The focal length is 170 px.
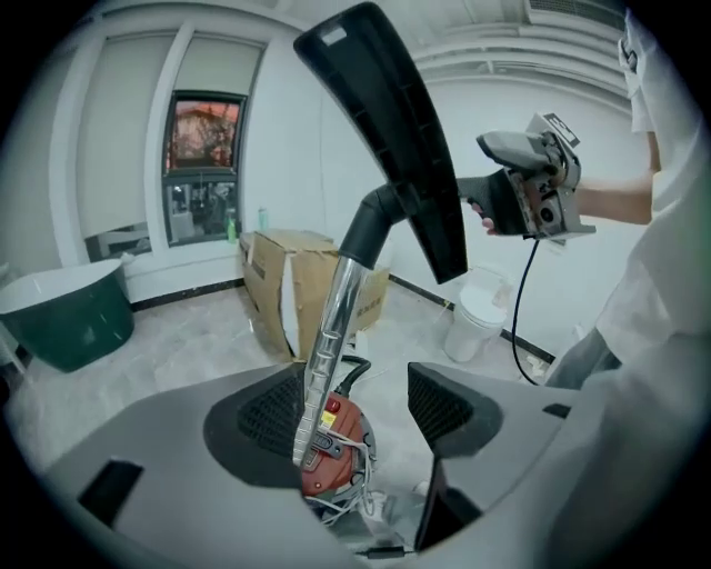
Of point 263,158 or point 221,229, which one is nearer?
point 263,158

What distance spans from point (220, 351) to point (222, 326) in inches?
10.04

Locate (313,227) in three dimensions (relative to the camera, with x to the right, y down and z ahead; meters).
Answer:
(-0.516, -0.630, 1.844)

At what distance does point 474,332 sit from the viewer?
2.748 feet

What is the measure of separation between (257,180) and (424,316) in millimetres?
2021

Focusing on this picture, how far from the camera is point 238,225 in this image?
4.680 ft

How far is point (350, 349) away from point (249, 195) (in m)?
1.55

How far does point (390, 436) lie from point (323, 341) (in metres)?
0.82

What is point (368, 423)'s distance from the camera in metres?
0.40

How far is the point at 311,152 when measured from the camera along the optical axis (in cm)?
145.3

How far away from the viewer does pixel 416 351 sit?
1.11 meters

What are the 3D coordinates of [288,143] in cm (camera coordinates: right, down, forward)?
(-67.3, -132.2, 126.6)

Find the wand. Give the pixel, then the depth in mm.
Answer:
(330, 323), 142 mm

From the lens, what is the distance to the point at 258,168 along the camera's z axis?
47.42 inches

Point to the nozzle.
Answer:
(389,146)

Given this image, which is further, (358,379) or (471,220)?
(471,220)

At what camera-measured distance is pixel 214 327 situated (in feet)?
3.21

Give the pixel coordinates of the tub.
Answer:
(61, 323)

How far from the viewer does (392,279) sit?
85.08 inches

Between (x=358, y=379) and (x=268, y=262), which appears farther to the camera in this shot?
(x=358, y=379)
